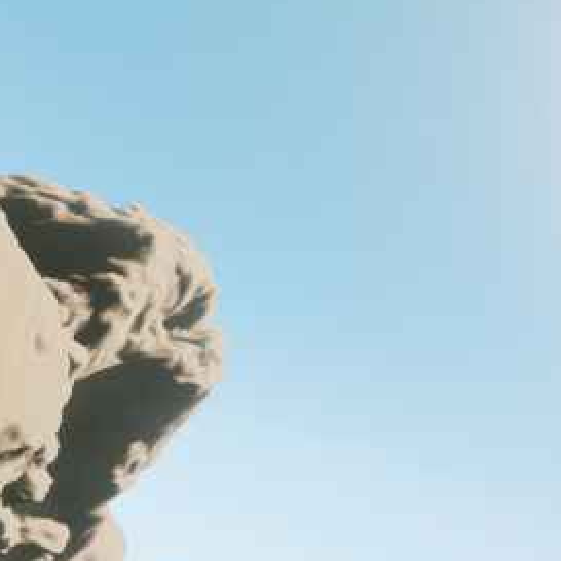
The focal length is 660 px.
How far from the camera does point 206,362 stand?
2472 inches

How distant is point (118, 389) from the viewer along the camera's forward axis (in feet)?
183

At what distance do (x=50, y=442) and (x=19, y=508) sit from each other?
18.1 metres

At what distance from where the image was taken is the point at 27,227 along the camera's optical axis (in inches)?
1883

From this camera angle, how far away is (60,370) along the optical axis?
33095mm

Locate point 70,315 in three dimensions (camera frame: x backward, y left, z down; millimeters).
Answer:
(-45986, 14978, 2741)

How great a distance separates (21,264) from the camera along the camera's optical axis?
30.8 metres

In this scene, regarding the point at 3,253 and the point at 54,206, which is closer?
the point at 3,253

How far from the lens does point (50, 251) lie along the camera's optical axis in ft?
158

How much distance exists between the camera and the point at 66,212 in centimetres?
5051

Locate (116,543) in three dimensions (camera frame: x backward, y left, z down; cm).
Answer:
(-7035, 1863, 2985)

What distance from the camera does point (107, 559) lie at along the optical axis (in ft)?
221

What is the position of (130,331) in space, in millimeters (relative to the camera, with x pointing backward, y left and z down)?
(-55049, 12863, 4674)

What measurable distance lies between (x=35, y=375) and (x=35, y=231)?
20739 mm

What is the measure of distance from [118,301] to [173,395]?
13455mm

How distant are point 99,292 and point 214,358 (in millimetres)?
18025

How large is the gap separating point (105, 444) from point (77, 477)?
4.46 metres

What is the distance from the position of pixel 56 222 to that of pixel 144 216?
982 cm

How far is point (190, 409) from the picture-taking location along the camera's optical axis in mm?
64407
